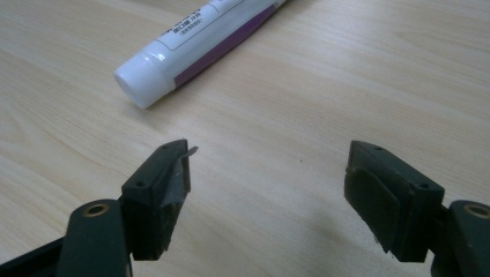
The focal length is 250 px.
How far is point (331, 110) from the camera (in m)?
0.157
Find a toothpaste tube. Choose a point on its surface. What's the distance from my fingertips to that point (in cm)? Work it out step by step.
Where the fingertips would meet: at (264, 153), depth ≈ 11.2 cm
Toothpaste tube: at (198, 39), depth ≈ 15.7 cm
Forward = object depth − fingertip depth = 15.7 − 11.2 = 4.5 cm
Right of the fingertips ≈ -3.8 cm
Down from the fingertips ≈ -6.9 cm
Total distance = √(forward² + right² + down²) = √(4.5² + (-3.8)² + (-6.9)²) = 9.1 cm
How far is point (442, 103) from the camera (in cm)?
15.5
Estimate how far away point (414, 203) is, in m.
0.064
